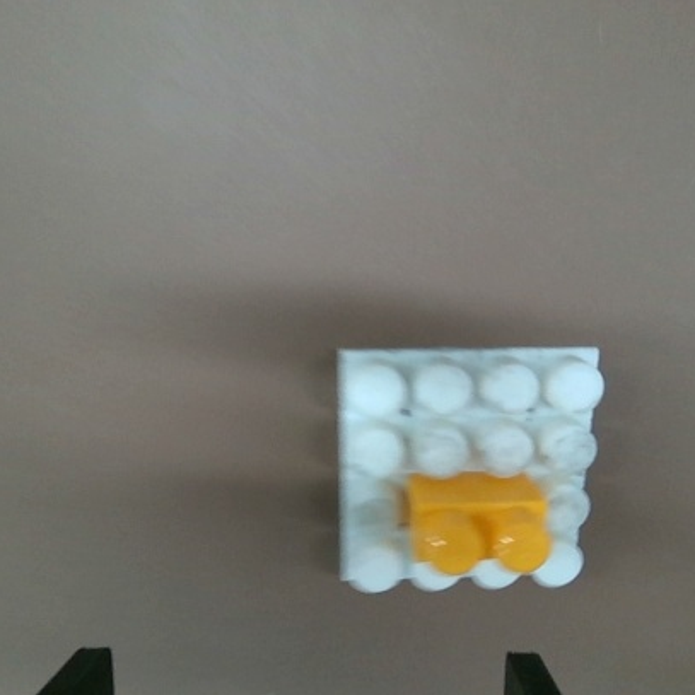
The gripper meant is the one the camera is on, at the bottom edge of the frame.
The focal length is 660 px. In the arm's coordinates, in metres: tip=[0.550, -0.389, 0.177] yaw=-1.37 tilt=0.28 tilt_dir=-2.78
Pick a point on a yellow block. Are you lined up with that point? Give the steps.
Yellow block: pixel (468, 518)
Where the gripper would land: (316, 409)
Offset right in the picture: about 0.070 m
Offset up in the picture: about -0.038 m
Picture right, in the arm's axes = (cos(yaw), sin(yaw)) = (cos(-1.37), sin(-1.37)) = (0.199, -0.980)
Picture up, in the arm's axes = (-sin(yaw), cos(yaw)) = (0.980, 0.199)
Move = offset right * picture right + offset up * picture up = 0.070 * (0.199, -0.980) + (-0.038) * (0.980, 0.199) = (-0.023, -0.076) m
Goal = tip + move = (0.550, -0.389) + (-0.023, -0.076) = (0.527, -0.465) m
Distance to move = sqrt((-0.023)^2 + (-0.076)^2) = 0.079 m
Lined up (within 0.02 m)? 0.079 >= 0.02, so no
